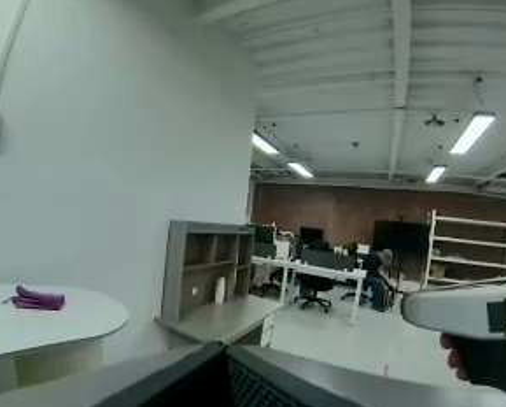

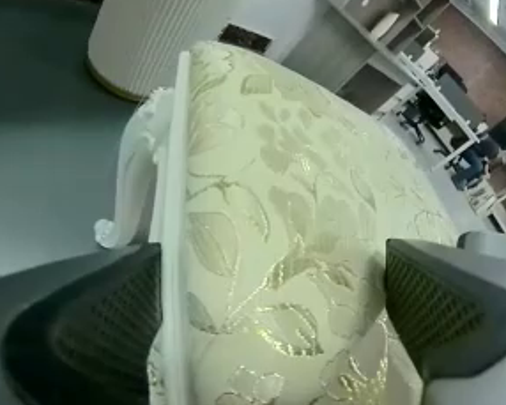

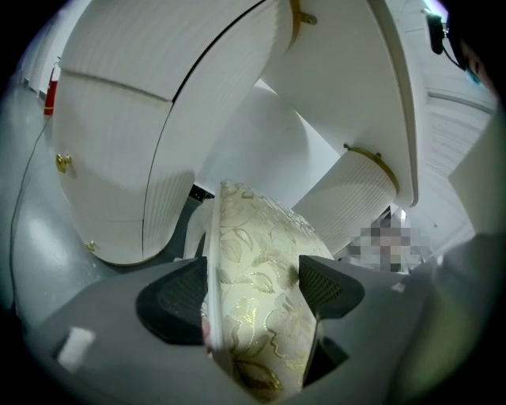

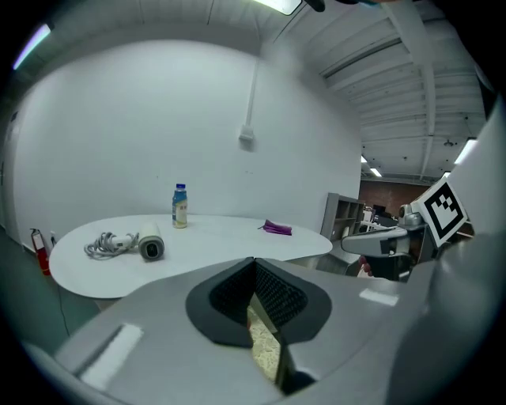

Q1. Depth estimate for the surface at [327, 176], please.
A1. 1.21 meters.

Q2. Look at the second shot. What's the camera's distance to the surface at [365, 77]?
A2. 1.51 meters.

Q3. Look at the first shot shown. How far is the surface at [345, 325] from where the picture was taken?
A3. 3.65 meters.

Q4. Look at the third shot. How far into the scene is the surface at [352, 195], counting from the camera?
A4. 0.34 meters.

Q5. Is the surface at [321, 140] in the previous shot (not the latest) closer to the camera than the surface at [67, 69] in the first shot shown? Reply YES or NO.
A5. YES.

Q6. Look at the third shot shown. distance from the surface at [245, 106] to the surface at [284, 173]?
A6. 0.42 meters.

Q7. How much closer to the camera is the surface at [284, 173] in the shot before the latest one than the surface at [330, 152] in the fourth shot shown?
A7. 0.50 meters.

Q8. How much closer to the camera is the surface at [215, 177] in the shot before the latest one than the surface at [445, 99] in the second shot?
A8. 2.18 meters.

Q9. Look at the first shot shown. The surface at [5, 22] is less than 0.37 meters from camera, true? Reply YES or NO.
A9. NO.

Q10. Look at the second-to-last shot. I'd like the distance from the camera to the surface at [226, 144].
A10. 0.56 meters.

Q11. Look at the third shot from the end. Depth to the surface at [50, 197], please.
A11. 0.44 meters.

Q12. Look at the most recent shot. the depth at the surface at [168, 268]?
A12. 0.24 meters.

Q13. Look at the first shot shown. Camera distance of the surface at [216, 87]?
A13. 1.90 meters.

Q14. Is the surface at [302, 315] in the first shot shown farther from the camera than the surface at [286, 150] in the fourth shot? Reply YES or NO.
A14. YES.

